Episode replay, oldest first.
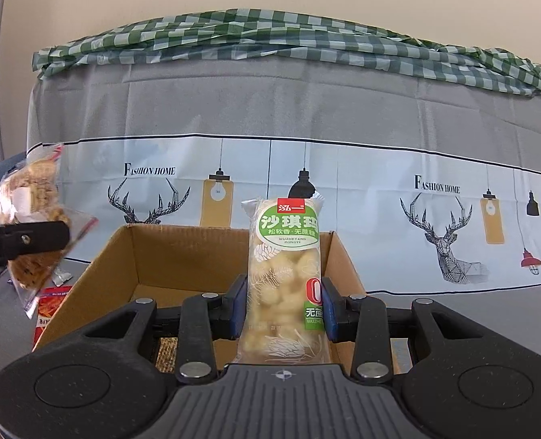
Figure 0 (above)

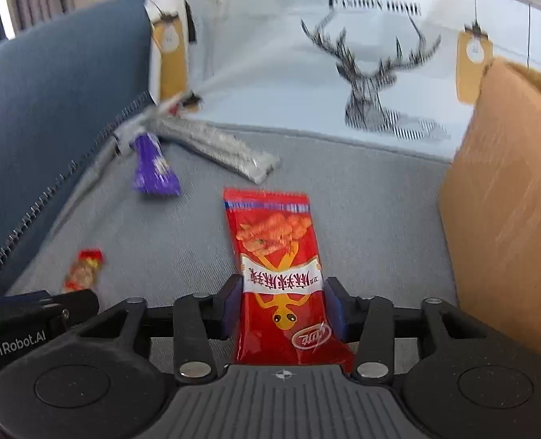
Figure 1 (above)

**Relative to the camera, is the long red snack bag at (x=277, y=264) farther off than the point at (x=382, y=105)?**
nope

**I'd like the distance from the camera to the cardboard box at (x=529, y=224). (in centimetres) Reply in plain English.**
About 10.1 cm.

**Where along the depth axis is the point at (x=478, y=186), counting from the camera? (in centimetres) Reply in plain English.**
Estimated at 15.7 cm.

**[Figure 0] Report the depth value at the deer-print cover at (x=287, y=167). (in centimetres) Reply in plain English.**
About 59.0 cm from the camera.

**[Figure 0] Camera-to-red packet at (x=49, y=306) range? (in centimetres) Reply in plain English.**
Roughly 36.1 cm.

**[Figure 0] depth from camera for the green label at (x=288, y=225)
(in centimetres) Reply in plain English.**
Roughly 15.7 cm from the viewpoint.

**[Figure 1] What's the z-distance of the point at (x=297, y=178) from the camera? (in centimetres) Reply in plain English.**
Roughly 25.2 cm from the viewpoint.

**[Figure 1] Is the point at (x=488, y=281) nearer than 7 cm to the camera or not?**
nope

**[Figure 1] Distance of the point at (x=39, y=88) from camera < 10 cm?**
nope

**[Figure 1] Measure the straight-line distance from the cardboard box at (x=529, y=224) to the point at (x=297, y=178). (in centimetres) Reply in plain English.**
They're about 18.3 cm apart.

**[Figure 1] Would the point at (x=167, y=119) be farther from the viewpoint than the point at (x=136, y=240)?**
yep

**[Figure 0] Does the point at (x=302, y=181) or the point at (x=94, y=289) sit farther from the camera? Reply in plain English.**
The point at (x=302, y=181) is farther.

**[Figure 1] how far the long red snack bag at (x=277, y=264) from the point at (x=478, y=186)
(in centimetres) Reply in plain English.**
That's roughly 13.4 cm.

